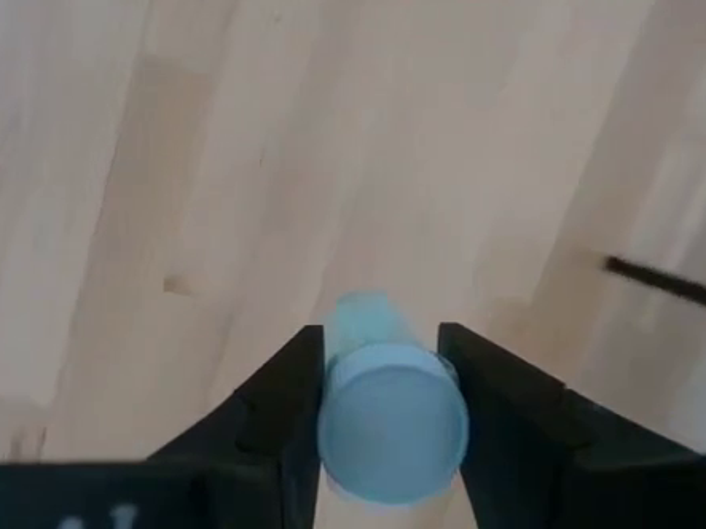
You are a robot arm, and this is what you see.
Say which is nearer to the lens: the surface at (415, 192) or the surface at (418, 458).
the surface at (418, 458)
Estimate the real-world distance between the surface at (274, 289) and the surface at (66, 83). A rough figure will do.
roughly 17 centimetres
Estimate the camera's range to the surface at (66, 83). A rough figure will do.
roughly 29 centimetres
